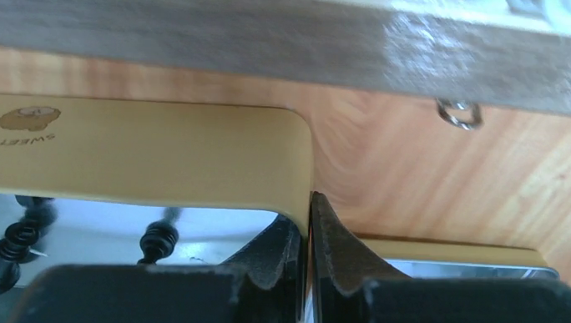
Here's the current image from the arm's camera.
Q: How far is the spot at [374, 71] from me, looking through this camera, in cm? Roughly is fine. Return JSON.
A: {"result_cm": 10}
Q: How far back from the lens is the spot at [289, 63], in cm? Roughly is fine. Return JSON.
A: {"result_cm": 10}
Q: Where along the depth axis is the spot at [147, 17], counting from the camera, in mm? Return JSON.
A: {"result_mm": 93}
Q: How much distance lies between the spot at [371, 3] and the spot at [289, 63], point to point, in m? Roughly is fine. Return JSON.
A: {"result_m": 0.03}
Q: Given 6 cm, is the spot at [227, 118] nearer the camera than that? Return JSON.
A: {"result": false}
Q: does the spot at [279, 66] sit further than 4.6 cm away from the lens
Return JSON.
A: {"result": true}
